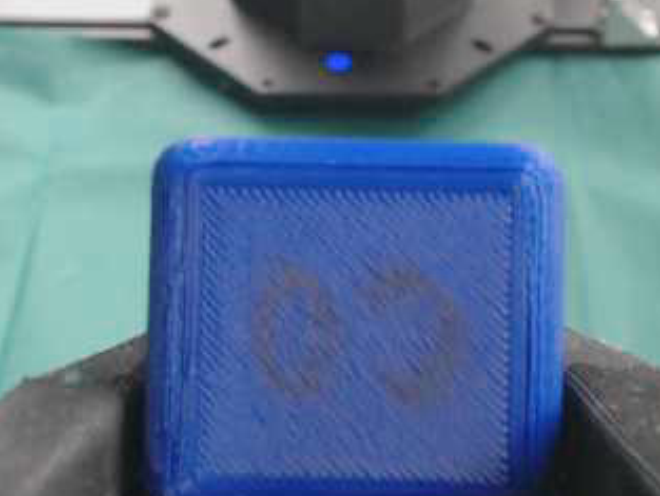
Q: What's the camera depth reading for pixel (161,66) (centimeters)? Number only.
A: 65.2
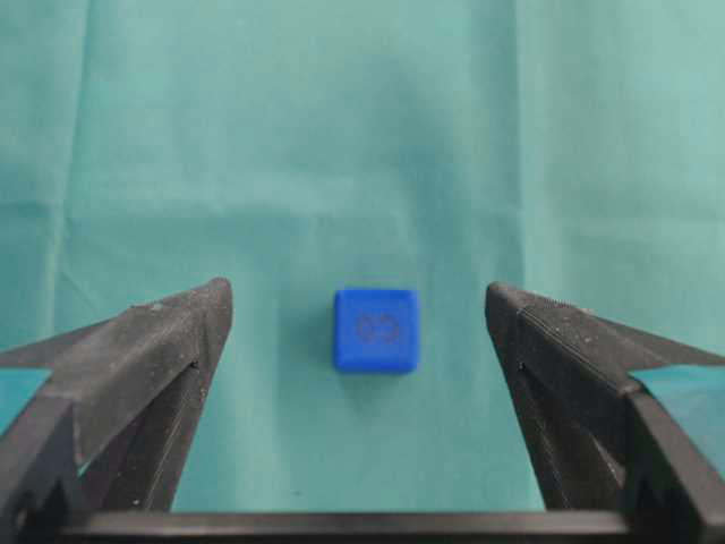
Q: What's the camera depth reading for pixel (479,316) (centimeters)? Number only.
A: 36.6
